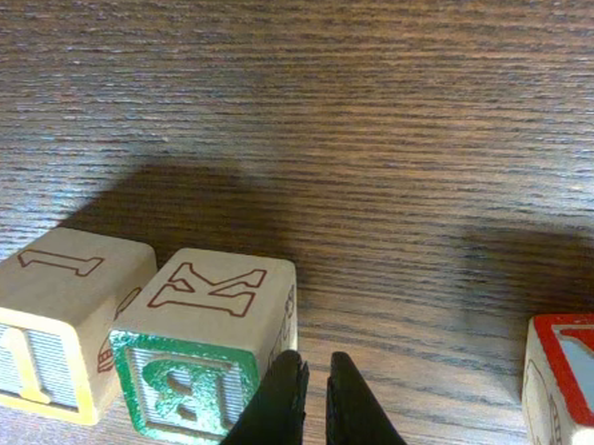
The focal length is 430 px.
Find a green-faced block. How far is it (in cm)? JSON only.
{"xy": [202, 333], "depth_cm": 7.8}
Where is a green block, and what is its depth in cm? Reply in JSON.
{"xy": [190, 381], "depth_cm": 8.1}
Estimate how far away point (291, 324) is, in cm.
9.9
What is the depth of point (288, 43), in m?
0.082
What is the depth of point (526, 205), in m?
0.087
